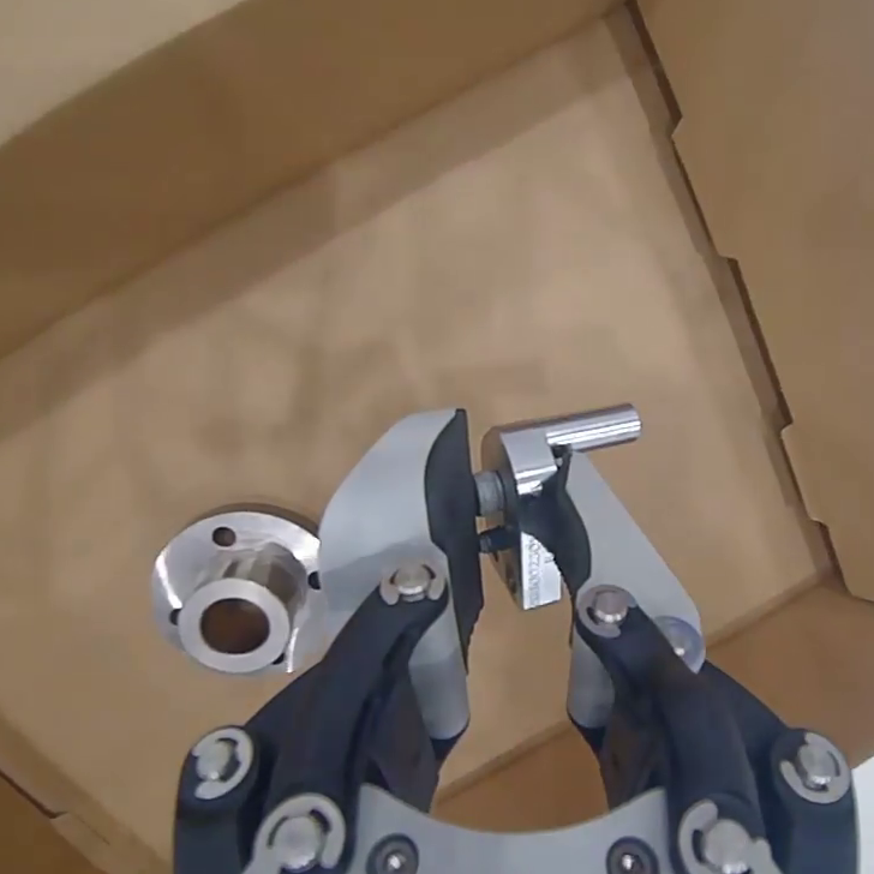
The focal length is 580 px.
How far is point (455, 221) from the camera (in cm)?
15.8
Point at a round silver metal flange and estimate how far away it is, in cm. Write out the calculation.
Position in the image: (235, 594)
Opposite edges: (230, 674), (236, 508)
Span in pixels = sqrt((236 - 230)^2 + (674 - 508)^2) = 166 px
Actual span: about 5.0 cm
Distance = focal length * actual span / span in pixels = 580 * 5.0 / 166 = 17.5 cm
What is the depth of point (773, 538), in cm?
20.3
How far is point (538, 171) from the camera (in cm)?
15.7
